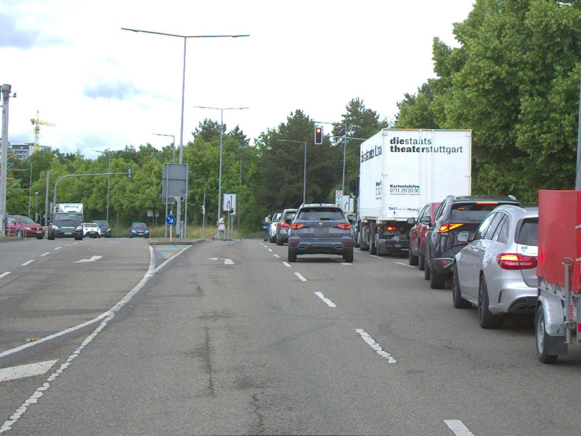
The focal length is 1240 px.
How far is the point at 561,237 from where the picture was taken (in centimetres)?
1163

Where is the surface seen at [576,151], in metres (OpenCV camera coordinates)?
(9.88, -2.28, 43.10)

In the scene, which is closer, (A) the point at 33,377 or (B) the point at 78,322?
(A) the point at 33,377

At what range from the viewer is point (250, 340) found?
13267 millimetres

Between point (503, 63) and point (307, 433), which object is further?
point (503, 63)

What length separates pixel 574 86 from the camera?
138 ft

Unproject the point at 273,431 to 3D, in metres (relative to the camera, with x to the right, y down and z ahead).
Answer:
(-0.11, 1.40, 8.21)

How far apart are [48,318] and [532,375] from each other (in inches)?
265

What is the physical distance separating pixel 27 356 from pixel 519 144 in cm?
3595

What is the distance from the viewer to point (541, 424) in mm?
8519

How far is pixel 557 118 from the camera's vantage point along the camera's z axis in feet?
141

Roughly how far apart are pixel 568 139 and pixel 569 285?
32.1 metres

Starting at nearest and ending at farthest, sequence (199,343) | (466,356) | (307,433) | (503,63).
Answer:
(307,433) → (466,356) → (199,343) → (503,63)

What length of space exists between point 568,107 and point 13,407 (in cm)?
3626

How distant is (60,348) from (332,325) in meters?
3.70

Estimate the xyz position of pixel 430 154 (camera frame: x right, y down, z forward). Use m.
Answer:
(3.99, -1.79, 35.42)

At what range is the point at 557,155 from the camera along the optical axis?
43.2 metres

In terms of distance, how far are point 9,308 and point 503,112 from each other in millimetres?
31975

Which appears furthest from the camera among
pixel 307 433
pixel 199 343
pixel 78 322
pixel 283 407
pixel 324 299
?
pixel 324 299

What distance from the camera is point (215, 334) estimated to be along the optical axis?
45.2ft

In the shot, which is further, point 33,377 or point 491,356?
point 491,356

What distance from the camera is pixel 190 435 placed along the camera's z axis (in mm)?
7917

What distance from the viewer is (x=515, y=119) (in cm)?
4505
